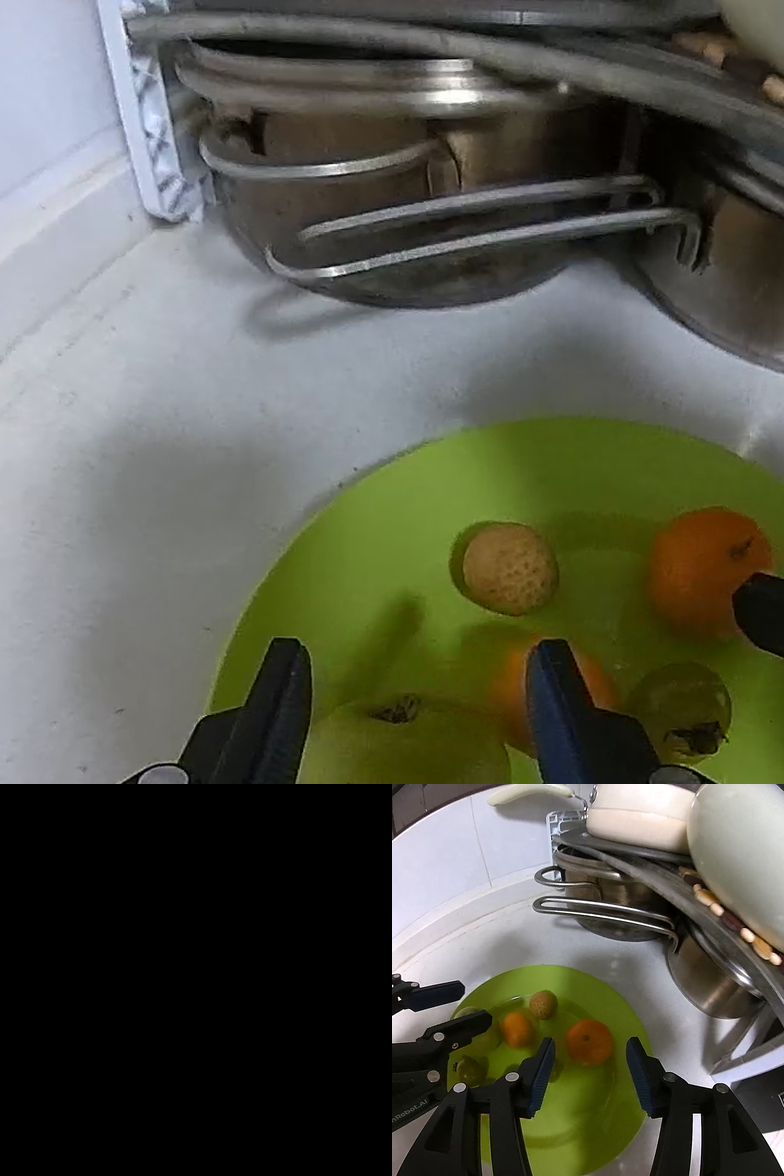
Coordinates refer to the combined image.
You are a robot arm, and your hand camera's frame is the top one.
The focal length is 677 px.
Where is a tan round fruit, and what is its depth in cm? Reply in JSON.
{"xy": [508, 565], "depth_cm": 18.3}
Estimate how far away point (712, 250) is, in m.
0.242
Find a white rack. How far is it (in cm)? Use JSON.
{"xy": [147, 70], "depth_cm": 24.0}
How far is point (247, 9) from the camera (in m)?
0.195
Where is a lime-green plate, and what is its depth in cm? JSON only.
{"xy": [316, 607], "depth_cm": 18.7}
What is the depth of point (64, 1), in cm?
21.3
